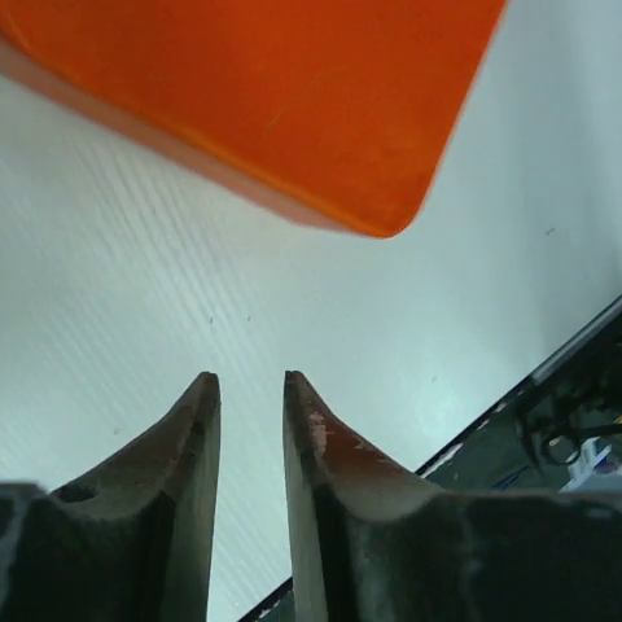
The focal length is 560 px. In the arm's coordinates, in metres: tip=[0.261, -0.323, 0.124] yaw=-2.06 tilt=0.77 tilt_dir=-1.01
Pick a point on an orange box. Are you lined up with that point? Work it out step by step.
Orange box: pixel (296, 96)
Going straight down, the gripper lands at: (135, 296)
Gap right in the image ≈ 0.047 m
Gap up in the image ≈ 0.080 m
Image right, in the arm's axes = (cos(yaw), sin(yaw)) = (cos(-2.06), sin(-2.06)) = (-0.470, -0.883)
Image up, in the arm's axes = (-sin(yaw), cos(yaw)) = (0.883, -0.470)
Move = gap right · image right + gap up · image up = 0.047 · (-0.470, -0.883) + 0.080 · (0.883, -0.470) = (0.049, -0.079) m
Goal = tip + move = (0.261, -0.323) + (0.049, -0.079) = (0.310, -0.402) m
Distance to move = √(0.049² + (-0.079)²) = 0.093 m
Lined up (within 0.02 m)? 0.093 ≥ 0.02, so no
